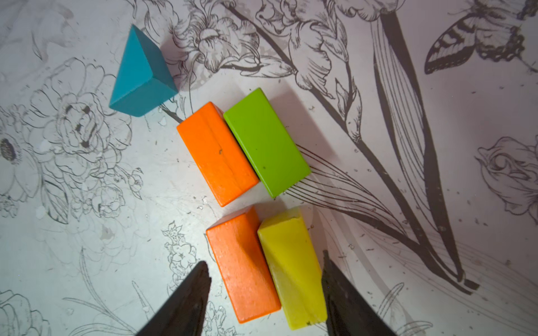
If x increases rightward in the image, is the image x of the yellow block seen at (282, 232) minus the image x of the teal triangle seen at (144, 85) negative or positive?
positive

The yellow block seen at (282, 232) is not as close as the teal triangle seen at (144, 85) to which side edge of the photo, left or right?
left

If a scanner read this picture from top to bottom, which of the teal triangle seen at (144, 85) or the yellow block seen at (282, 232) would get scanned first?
the teal triangle

